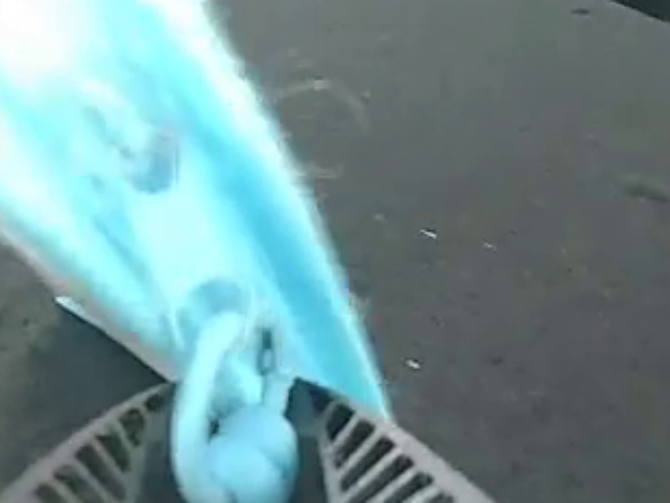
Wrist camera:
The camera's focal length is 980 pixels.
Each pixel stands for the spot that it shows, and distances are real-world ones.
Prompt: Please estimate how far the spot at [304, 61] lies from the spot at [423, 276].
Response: around 11.8 centimetres

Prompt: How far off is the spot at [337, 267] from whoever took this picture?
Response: around 30.9 centimetres

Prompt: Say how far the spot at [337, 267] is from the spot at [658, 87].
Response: around 17.0 centimetres

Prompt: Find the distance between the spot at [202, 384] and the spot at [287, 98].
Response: around 25.3 centimetres

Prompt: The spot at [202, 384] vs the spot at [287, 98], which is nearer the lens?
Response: the spot at [202, 384]

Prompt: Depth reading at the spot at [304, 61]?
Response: around 38.4 centimetres

